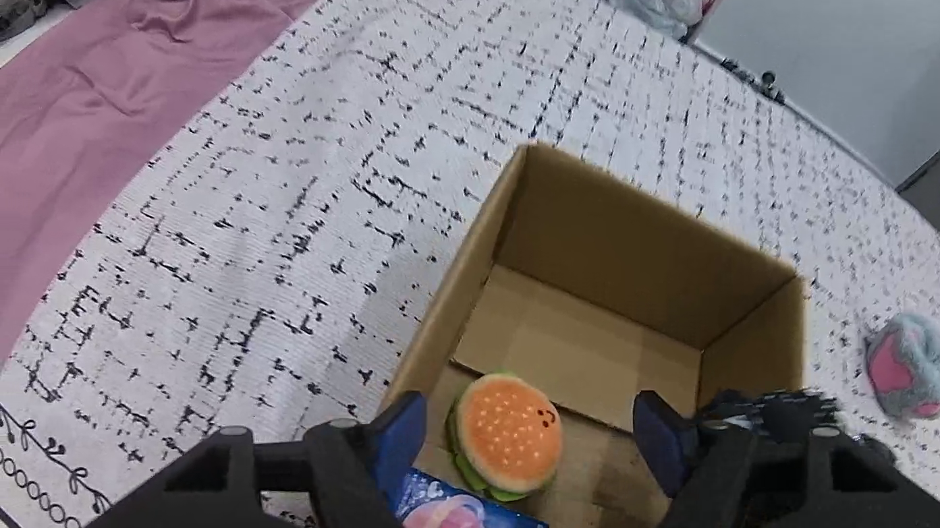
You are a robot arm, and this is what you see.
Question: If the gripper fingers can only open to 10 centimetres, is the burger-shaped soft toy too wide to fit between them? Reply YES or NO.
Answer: NO

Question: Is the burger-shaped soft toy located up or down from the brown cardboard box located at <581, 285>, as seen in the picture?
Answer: down

